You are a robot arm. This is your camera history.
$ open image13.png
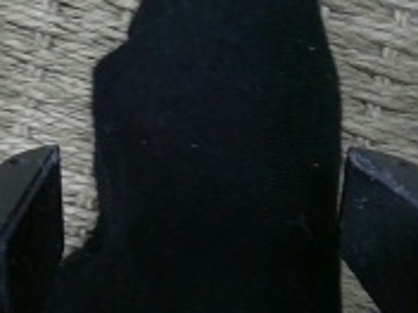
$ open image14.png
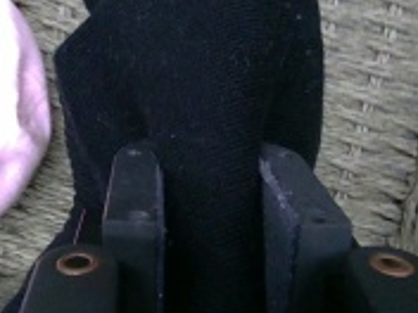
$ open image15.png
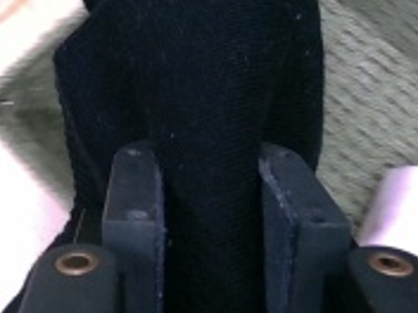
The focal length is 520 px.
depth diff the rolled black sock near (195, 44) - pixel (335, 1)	-25.8 cm
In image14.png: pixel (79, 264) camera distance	7.1 cm
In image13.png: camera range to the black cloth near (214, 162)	12.1 cm
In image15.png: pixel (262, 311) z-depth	9.4 cm
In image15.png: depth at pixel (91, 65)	12.0 cm
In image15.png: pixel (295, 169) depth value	9.5 cm
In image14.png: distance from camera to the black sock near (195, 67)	9.4 cm
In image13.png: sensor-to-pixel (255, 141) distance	12.1 cm
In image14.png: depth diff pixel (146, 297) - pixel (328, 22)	-15.2 cm
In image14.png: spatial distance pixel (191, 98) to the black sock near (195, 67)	0.6 cm
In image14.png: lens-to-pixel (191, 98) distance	9.4 cm
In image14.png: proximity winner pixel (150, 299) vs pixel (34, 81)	pixel (150, 299)
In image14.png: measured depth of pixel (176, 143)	9.4 cm
